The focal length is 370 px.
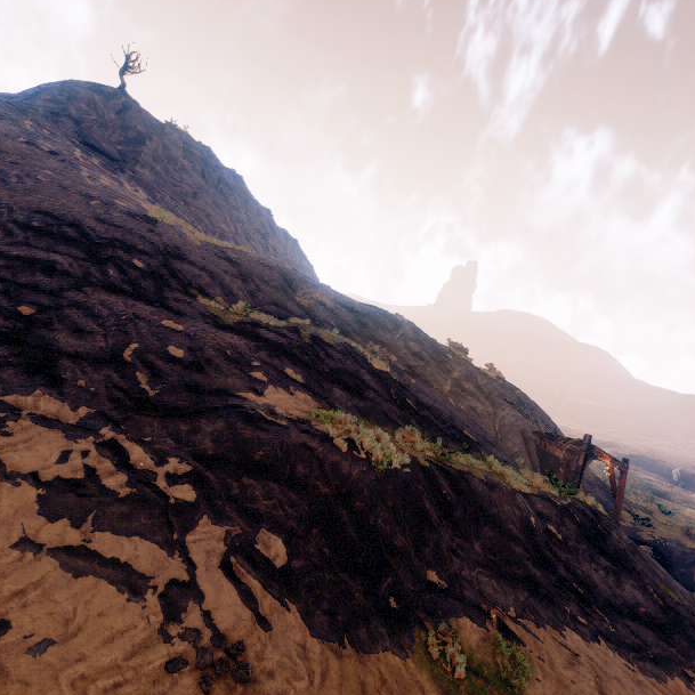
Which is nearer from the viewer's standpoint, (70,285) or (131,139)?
(70,285)

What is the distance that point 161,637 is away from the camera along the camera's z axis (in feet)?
9.93

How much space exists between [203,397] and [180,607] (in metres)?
3.63

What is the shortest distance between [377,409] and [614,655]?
19.8 feet

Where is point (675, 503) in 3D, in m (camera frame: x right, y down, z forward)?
(31.10, 14.89, 34.96)

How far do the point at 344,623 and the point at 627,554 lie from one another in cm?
822

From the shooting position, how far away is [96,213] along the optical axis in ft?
40.5

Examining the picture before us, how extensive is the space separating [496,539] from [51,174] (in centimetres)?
1935

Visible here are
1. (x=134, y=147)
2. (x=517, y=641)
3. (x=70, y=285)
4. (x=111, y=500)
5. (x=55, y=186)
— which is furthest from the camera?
(x=134, y=147)

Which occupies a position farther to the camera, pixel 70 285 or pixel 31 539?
pixel 70 285

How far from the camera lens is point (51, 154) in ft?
53.9

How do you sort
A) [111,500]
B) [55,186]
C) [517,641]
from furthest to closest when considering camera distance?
[55,186], [517,641], [111,500]

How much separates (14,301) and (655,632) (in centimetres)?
1432

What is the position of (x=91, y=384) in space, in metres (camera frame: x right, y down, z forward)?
(-4.18, 0.60, 5.90)

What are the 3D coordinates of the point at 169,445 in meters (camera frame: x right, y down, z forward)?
(-2.59, 1.43, 5.25)

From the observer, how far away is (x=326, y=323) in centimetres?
1399

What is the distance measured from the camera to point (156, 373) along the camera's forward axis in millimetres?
6718

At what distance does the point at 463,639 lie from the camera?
15.5 ft

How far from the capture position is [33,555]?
321cm

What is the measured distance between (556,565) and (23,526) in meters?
8.63

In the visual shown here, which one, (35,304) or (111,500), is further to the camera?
(35,304)

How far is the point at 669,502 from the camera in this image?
34862 millimetres

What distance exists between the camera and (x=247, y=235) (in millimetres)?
31683
